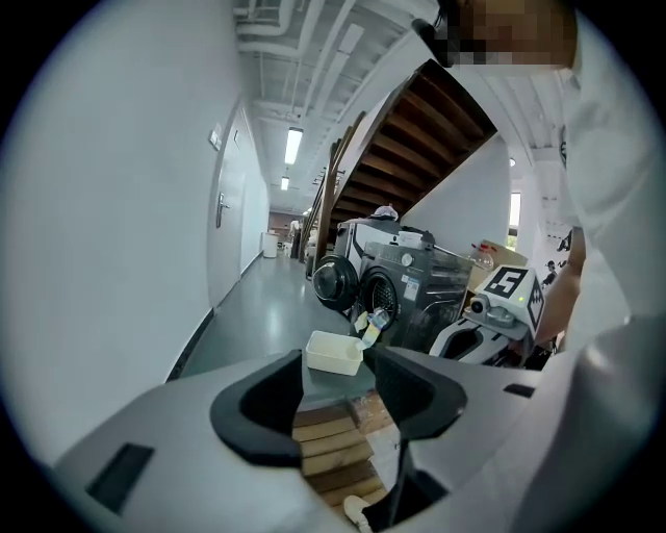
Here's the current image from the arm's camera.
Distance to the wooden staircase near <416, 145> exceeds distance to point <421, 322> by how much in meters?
0.70
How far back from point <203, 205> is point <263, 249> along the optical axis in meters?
3.46
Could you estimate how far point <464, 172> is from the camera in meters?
1.55
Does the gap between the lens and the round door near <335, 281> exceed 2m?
No.
